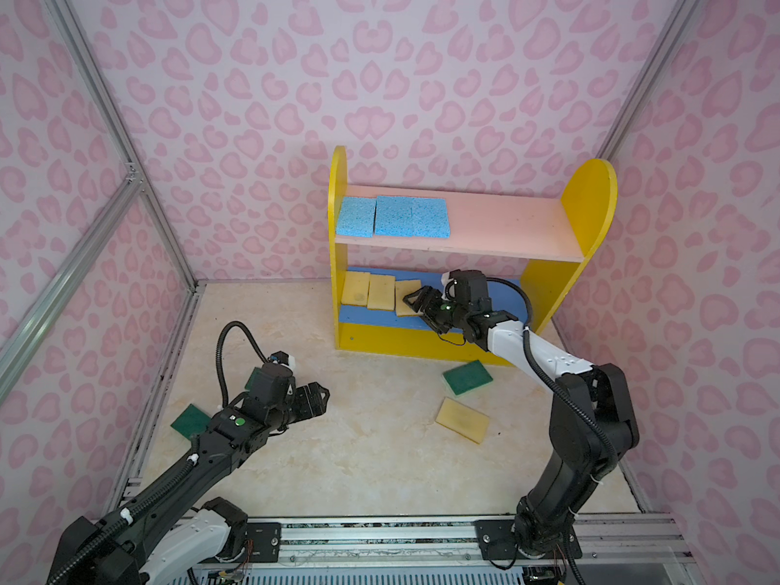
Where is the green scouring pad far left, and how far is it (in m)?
(190, 419), 0.899 m
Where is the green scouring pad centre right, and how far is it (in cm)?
(460, 379), 98.0 cm
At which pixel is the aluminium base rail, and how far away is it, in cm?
(443, 545), 75.2 cm
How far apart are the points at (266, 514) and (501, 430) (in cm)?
58.6
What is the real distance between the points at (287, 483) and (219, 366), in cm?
37.8
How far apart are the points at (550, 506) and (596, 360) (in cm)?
57.0
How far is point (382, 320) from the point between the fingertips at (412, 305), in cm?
8.4
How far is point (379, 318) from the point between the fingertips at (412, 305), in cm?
9.3
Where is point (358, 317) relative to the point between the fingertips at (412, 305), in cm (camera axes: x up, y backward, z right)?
-3.0, -1.6, -13.8
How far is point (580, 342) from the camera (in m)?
1.076
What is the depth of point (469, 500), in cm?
80.8
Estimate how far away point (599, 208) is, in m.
0.642
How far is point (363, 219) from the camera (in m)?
0.758
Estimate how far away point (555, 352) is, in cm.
56.4
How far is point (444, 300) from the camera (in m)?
0.836
